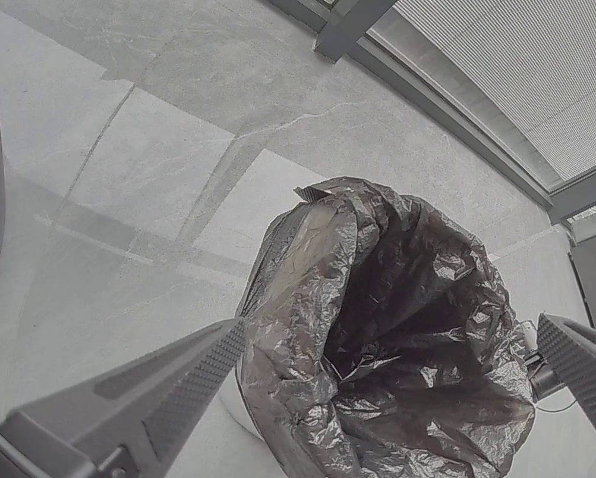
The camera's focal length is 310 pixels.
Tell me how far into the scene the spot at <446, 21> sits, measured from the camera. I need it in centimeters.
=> 60.2 cm
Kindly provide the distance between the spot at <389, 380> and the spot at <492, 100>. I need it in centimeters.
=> 96.4 cm
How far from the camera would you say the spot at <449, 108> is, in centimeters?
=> 84.3 cm
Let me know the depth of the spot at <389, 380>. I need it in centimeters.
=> 29.2 cm
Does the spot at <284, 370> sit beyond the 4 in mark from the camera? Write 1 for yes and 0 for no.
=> 1
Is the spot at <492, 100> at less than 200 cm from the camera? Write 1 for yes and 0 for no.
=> 1
